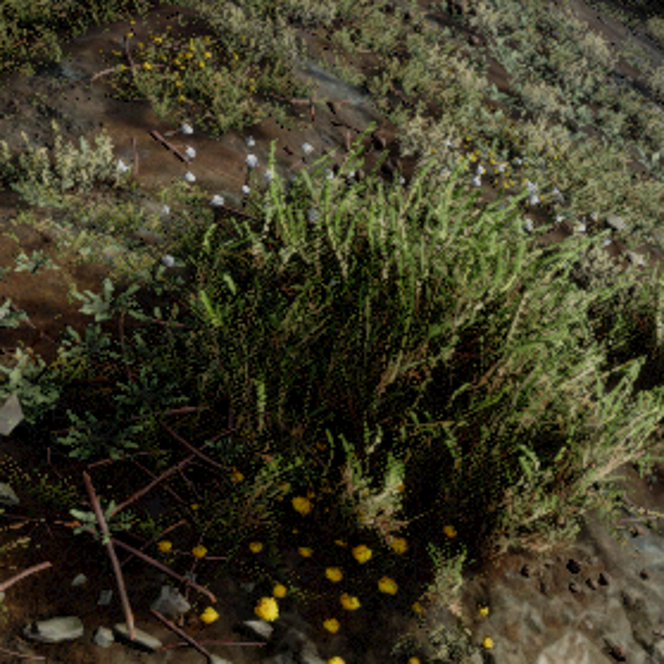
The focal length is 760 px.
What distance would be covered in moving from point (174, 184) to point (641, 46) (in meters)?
6.61

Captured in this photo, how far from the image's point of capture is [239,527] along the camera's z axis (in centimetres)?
233

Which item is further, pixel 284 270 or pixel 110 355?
pixel 284 270

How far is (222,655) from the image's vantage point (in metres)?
2.07

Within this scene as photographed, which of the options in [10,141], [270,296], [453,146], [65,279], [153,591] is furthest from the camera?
[453,146]

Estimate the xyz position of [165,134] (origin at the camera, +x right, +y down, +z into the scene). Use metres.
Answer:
(-0.70, -0.86, 3.90)

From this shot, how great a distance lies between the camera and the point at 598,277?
13.5ft

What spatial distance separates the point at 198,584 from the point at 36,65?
3057 mm

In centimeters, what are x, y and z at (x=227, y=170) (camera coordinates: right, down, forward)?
(-43, -71, 386)

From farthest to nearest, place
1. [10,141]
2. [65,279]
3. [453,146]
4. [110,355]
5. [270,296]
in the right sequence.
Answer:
[453,146]
[10,141]
[270,296]
[65,279]
[110,355]

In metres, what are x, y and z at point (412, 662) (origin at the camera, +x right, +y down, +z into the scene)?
(0.23, 0.96, 2.08)

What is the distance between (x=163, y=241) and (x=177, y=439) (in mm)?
1088

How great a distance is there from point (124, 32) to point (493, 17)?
3.38 meters

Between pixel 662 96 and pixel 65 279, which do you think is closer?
pixel 65 279

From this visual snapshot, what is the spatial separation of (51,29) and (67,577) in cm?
367

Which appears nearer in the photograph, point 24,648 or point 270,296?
point 24,648

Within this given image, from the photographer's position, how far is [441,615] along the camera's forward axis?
2.33 meters

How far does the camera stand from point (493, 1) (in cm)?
713

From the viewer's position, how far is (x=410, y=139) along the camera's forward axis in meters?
4.54

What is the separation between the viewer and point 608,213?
188 inches

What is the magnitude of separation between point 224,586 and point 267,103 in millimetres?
2750

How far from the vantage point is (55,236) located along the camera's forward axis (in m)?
3.17

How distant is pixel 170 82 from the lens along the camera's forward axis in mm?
4108
